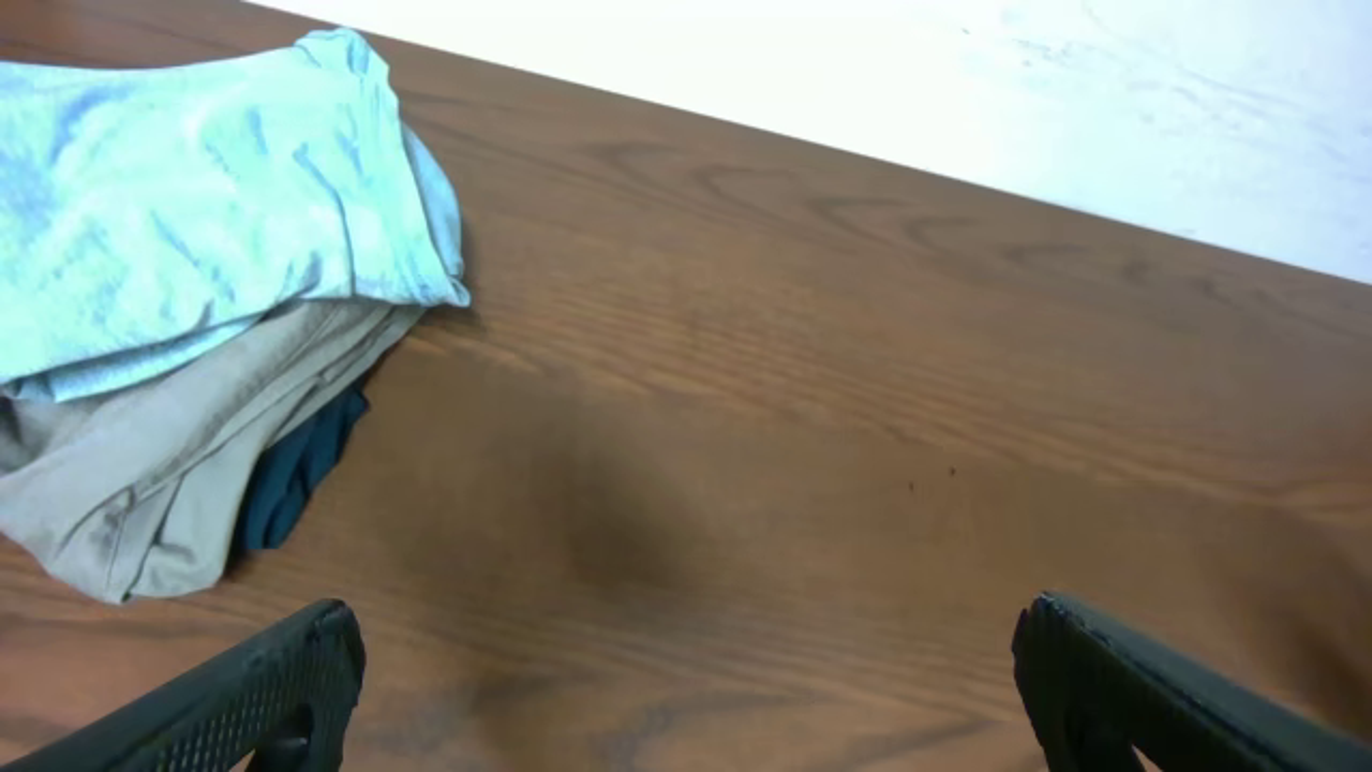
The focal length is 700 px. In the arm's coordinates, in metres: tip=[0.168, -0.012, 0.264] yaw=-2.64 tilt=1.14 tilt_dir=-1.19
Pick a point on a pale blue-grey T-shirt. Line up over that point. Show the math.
Pale blue-grey T-shirt: at (185, 194)
Where the gripper would land: below the picture
Offset right in the picture ≈ -0.199 m
Offset up in the picture ≈ 0.230 m
Picture right, in the arm's axes = (cos(yaw), sin(yaw)) = (cos(-2.64), sin(-2.64)) = (-0.877, -0.481)
Picture up, in the arm's axes = (-sin(yaw), cos(yaw)) = (0.481, -0.877)
Move = offset right × picture right + offset up × picture up = -0.199 × (-0.877, -0.481) + 0.230 × (0.481, -0.877) = (0.285, -0.106) m
New position = tip + move = (0.168, -0.012) + (0.285, -0.106) = (0.453, -0.118) m
Distance to move = √(0.285² + (-0.106)²) = 0.304 m
Lined up before moving (within 0.02 m)? 0.304 ≥ 0.02, so no
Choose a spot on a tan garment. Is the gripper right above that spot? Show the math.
Tan garment: at (159, 464)
Where the gripper would land: below the picture
Offset right in the picture ≈ -0.187 m
Offset up in the picture ≈ 0.130 m
Picture right, in the arm's axes = (cos(yaw), sin(yaw)) = (cos(-2.64), sin(-2.64)) = (-0.877, -0.481)
Picture up, in the arm's axes = (-sin(yaw), cos(yaw)) = (0.481, -0.877)
Move = offset right × picture right + offset up × picture up = -0.187 × (-0.877, -0.481) + 0.130 × (0.481, -0.877) = (0.227, -0.024) m
New position = tip + move = (0.168, -0.012) + (0.227, -0.024) = (0.395, -0.036) m
Distance to move = √(0.227² + (-0.024)²) = 0.228 m
Lined up (within 0.02 m)? 0.228 ≥ 0.02, so no
